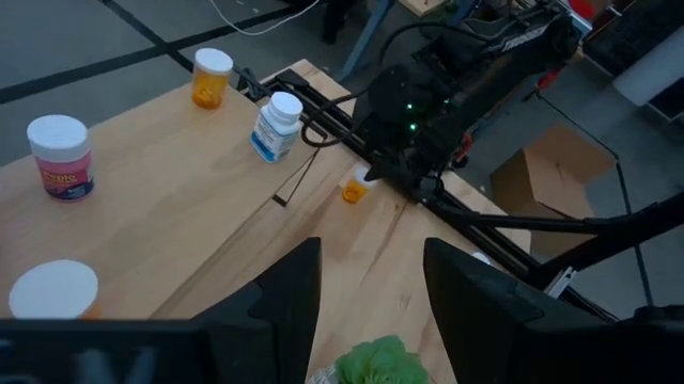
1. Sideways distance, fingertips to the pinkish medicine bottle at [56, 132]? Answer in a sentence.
The lateral move that lines the hand up with the pinkish medicine bottle at [56, 132] is 24.2cm to the left.
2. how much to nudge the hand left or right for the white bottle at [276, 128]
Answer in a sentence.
The side offset from the fingertips to the white bottle at [276, 128] works out to 9.3cm to the left.
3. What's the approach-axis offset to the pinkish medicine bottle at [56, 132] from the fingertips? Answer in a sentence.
Only counting the approach direction, the pinkish medicine bottle at [56, 132] is forward of the fingertip plane by 17.8cm.
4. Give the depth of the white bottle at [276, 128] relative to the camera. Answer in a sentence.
The white bottle at [276, 128] lies at roughly 41.4cm from the camera.
